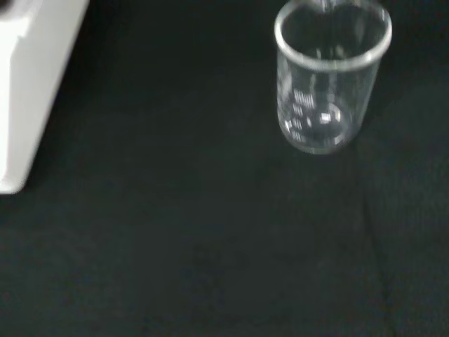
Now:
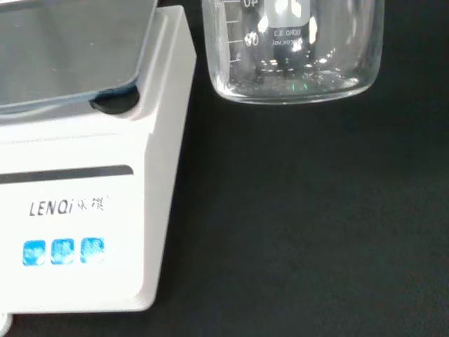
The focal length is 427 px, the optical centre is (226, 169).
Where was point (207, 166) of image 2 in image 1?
[94, 71]
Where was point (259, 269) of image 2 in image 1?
[121, 165]
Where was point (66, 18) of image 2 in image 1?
out of view
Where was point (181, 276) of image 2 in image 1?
[54, 168]
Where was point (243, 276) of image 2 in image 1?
[107, 170]
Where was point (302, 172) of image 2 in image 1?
[178, 81]
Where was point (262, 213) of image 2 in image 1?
[134, 117]
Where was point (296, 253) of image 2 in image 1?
[156, 152]
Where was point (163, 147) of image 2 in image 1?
[38, 50]
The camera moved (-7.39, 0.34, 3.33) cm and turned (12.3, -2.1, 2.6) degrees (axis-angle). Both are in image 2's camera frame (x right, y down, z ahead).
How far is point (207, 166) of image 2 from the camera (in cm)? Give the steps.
Match in image 1: (94, 71)
Lens distortion: small
With the camera's turn undone = (94, 71) rotated by (-12.3, 2.1, -2.6) degrees = (112, 170)
Disparity in x = 112 − 207 = -95 px
Pixels from centre = 112 − 226 = -114 px
Depth = (focal length × move right − pixels from centre × move ahead) / disparity = (427 × (-7.39) − (-114) × 3.33) / (-95) = (-3155.53 − (-379.62)) / (-95) = -2775.91 / (-95) = 29.2 cm
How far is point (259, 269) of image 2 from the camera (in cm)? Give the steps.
Match in image 1: (121, 165)
Lens distortion: small
With the camera's turn undone = (121, 165) rotated by (-12.3, 2.1, -2.6) degrees = (137, 262)
Disparity in x = 137 − 259 = -122 px
Pixels from centre = 137 − 226 = -89 px
Depth = (focal length × move right − pixels from centre × move ahead) / disparity = (427 × (-7.39) − (-89) × 3.33) / (-122) = (-3155.53 − (-296.37)) / (-122) = -2859.16 / (-122) = 23.4 cm
